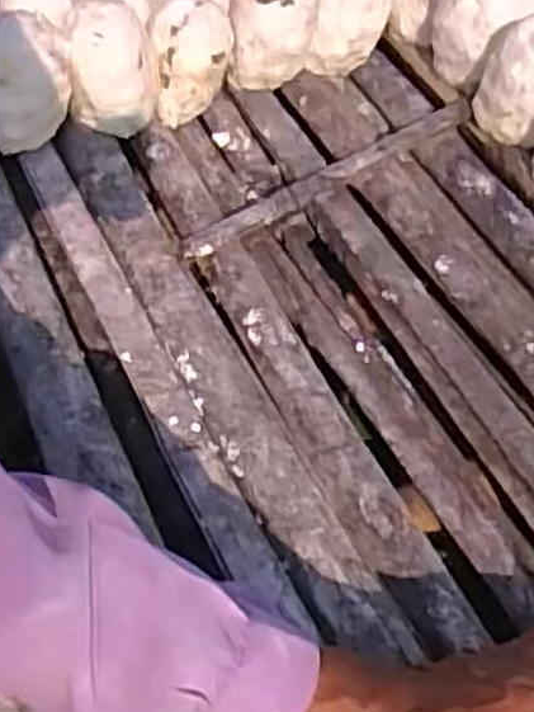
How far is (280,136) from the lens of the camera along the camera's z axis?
0.804 meters

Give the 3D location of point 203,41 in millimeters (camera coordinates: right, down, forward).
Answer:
(-54, -268, 764)

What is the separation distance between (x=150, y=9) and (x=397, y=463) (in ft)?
1.449

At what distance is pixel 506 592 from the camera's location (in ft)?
1.862

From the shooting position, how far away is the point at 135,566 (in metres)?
0.388

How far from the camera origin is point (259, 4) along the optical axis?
0.770m

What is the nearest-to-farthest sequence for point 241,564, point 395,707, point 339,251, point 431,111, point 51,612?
point 51,612
point 395,707
point 241,564
point 339,251
point 431,111

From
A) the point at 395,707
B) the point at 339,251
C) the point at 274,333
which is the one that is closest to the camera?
the point at 395,707

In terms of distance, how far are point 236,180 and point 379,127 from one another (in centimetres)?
15.1

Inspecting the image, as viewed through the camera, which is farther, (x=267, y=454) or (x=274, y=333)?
(x=274, y=333)

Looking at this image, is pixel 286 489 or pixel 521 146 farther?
pixel 521 146

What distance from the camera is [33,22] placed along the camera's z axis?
2.298 feet

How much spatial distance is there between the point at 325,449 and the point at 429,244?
0.201 metres

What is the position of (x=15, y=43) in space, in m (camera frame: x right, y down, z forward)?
(-0.198, -0.246, 0.693)

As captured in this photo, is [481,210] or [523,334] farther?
[481,210]

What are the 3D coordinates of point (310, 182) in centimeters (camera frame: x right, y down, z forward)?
(3.5, -14.3, 74.8)

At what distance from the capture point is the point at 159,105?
0.783 m

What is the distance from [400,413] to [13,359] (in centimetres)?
27.2

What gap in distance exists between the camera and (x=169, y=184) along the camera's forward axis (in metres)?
0.757

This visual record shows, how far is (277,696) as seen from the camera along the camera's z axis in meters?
0.414

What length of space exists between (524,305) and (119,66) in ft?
1.213

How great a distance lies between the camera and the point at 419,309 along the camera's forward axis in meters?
0.692

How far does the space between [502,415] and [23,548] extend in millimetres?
379
